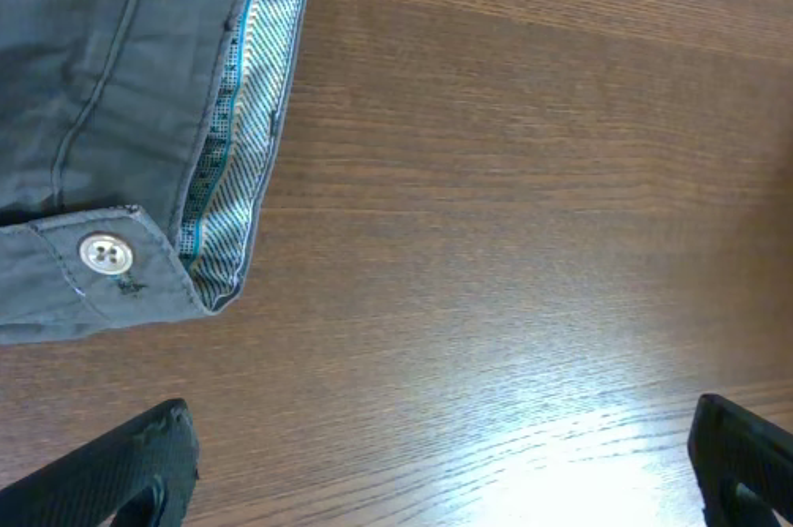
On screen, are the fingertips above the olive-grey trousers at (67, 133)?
No.

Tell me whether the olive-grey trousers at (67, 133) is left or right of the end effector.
For the olive-grey trousers at (67, 133), it's left.

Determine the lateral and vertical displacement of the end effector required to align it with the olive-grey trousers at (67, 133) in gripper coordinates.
It's 4.8in to the left and 1.3in up in the gripper's frame.

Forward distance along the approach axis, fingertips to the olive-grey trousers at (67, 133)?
The olive-grey trousers at (67, 133): 3.6in.

